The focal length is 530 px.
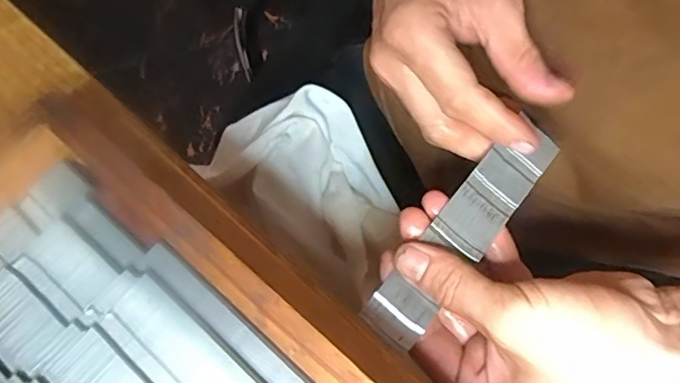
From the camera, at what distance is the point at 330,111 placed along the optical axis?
449mm

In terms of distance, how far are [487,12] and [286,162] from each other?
0.221 meters

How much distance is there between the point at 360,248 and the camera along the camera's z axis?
411 millimetres

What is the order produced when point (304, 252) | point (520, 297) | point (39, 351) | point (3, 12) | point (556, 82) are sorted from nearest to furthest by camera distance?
point (39, 351)
point (520, 297)
point (556, 82)
point (3, 12)
point (304, 252)

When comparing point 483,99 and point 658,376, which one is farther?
point 483,99

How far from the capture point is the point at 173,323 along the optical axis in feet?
0.648

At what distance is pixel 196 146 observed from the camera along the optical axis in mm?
1110

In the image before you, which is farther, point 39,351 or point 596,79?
point 596,79

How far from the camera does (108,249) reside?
0.209 meters

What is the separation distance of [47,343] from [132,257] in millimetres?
41

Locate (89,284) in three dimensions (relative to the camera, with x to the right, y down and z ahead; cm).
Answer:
(-9.5, 3.5, 20.2)

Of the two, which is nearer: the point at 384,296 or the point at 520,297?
the point at 520,297

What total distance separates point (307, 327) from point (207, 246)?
1.74 inches

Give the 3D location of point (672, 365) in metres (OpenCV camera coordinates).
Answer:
(0.126, 0.066, 0.201)

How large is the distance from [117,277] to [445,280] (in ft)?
0.454

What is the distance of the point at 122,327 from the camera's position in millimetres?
197

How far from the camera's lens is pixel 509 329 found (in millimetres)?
216

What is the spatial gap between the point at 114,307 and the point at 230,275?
0.054 meters

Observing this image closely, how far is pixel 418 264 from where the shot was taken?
251mm

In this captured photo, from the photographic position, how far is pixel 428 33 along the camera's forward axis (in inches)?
10.02

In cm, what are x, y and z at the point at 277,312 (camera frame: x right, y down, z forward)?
(-2.0, 3.9, 17.3)

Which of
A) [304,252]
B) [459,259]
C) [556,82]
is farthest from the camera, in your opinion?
[304,252]

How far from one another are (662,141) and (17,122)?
1.108ft
